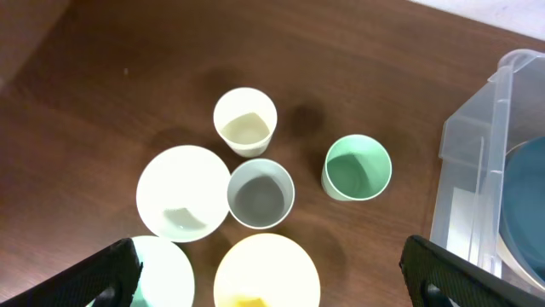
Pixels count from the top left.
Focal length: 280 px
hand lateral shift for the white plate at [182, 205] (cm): 12.6 left
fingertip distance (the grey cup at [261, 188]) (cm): 29.2
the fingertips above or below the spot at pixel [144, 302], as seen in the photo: above
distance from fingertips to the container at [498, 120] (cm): 30.8
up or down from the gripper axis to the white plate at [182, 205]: down
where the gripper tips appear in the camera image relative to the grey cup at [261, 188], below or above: below
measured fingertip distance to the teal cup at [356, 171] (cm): 32.2
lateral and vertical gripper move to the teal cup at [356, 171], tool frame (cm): 11.9 right / 12.3 down
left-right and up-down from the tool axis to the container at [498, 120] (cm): 23.3 right / 2.1 down
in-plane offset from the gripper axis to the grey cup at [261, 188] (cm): 1.5 left / 14.1 down
